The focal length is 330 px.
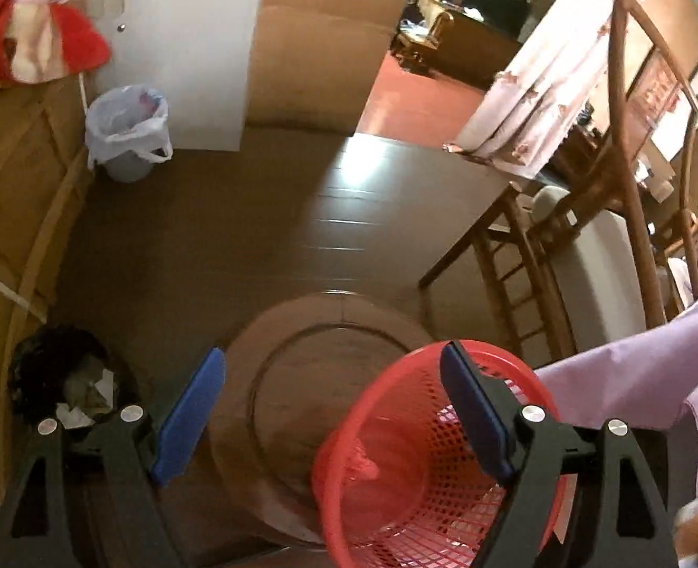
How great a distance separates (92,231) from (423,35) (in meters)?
3.081

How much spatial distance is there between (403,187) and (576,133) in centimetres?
112.9

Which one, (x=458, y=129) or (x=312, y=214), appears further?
(x=458, y=129)

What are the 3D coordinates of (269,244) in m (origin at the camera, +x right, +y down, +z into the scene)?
(-0.216, -0.107, 0.862)

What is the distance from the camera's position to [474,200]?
4.225 ft

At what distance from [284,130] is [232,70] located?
41.2cm

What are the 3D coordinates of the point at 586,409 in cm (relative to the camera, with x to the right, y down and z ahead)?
(19.5, 10.6, 20.0)

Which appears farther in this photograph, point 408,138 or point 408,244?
point 408,138

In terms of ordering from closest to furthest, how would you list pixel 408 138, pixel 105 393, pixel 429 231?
1. pixel 105 393
2. pixel 429 231
3. pixel 408 138

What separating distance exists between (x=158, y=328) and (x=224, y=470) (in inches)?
19.83

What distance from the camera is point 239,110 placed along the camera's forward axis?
2.835 feet

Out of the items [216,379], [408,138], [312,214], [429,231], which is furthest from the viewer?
[408,138]

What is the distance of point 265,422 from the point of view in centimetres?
30.8

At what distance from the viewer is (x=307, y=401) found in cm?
33.6

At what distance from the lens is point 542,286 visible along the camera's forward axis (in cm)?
51.4

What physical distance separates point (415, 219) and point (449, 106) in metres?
1.519

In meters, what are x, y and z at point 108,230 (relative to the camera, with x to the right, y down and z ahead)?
(-0.655, -0.137, 0.704)

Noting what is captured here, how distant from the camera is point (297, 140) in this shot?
1.129m

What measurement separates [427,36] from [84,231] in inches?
122.41

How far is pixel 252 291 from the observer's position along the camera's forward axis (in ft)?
2.562

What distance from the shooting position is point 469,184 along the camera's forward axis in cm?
135.3

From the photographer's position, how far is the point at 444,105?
2046 mm

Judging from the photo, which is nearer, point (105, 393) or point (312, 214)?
point (105, 393)
